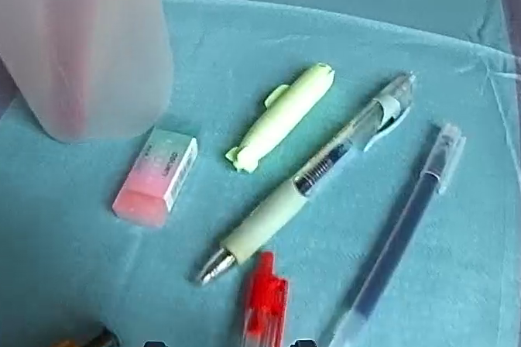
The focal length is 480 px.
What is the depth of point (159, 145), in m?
0.191
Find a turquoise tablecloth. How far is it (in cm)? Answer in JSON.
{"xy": [392, 28], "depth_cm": 22.7}
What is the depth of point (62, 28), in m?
0.147
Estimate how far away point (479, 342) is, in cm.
15.4
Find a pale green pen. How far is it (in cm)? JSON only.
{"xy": [306, 183], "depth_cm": 18.0}
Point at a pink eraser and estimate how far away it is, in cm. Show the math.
Location: (157, 183)
Opposite edges: (133, 223), (178, 132)
Apparent span = √((178 - 133)² + (223 - 132)²) = 102 px
Physical span ≈ 4.2 cm
Depth = focal length · physical span / apparent span = 480 · 4.2 / 102 = 19.8 cm
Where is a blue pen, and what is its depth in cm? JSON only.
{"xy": [399, 229], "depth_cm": 17.3}
